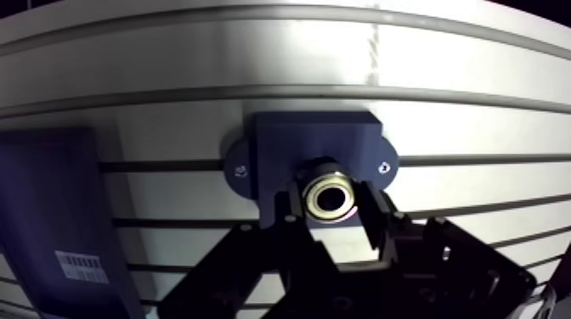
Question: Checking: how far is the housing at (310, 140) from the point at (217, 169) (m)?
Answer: Roughly 0.07 meters.

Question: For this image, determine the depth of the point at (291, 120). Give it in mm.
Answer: Looks like 189 millimeters.

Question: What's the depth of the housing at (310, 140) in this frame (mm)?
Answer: The housing at (310, 140) sits about 188 millimeters away.

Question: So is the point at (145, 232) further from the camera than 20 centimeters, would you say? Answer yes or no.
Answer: Yes

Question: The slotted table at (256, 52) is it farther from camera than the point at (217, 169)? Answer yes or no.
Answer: No

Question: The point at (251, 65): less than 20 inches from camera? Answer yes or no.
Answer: Yes

